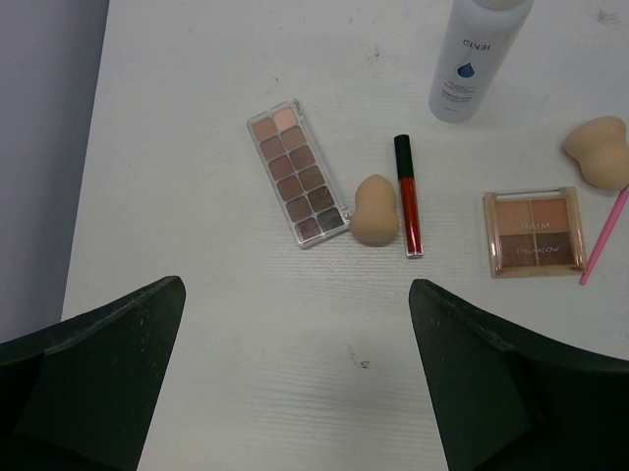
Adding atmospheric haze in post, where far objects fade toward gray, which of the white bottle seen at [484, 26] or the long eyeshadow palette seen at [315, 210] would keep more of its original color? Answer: The white bottle.
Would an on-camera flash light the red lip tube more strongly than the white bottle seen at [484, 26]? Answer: No.
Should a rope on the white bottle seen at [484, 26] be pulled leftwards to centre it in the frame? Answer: Yes.
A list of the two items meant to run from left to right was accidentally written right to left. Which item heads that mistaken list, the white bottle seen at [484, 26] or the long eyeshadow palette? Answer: The white bottle.
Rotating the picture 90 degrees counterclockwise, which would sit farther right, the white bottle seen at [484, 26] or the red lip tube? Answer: The red lip tube.
